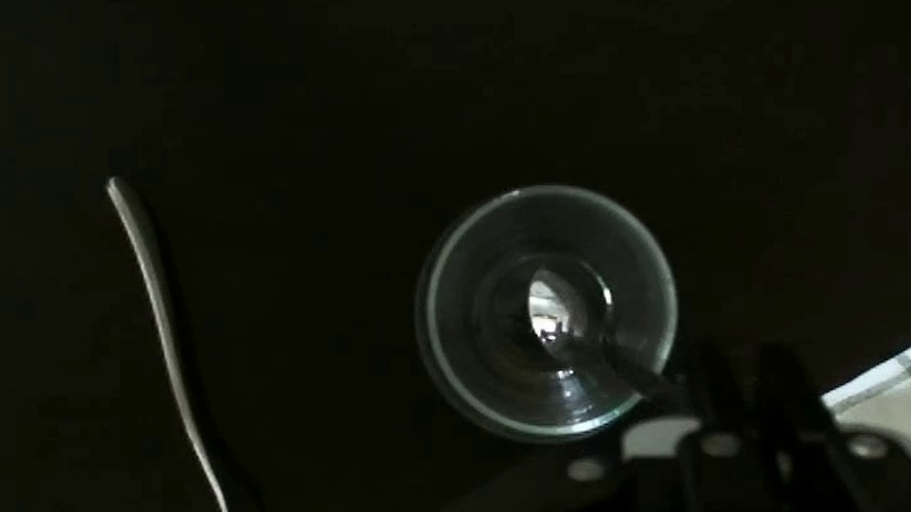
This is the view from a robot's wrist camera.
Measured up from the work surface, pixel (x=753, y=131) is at 0.00 meters.
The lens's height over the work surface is 0.37 meters.
